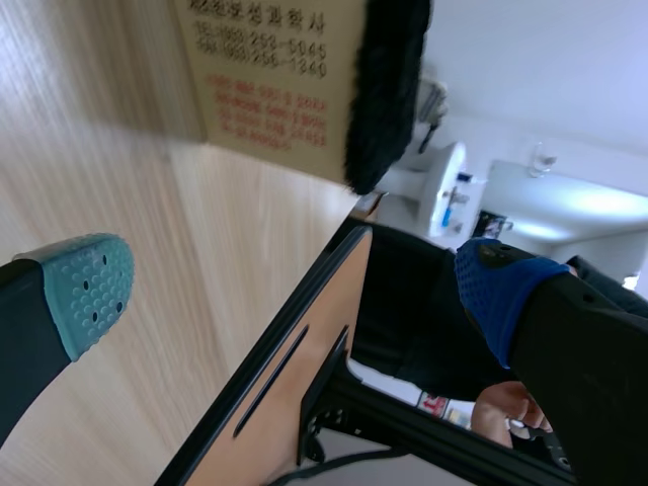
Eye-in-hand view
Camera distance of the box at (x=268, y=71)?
Around 7.4 in.

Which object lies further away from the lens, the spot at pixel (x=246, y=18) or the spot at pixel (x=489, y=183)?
The spot at pixel (x=489, y=183).

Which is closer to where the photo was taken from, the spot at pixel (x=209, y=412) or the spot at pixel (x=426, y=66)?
The spot at pixel (x=209, y=412).

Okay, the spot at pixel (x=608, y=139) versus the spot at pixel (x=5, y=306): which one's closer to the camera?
The spot at pixel (x=5, y=306).

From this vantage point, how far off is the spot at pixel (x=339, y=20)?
Around 6.2 in.

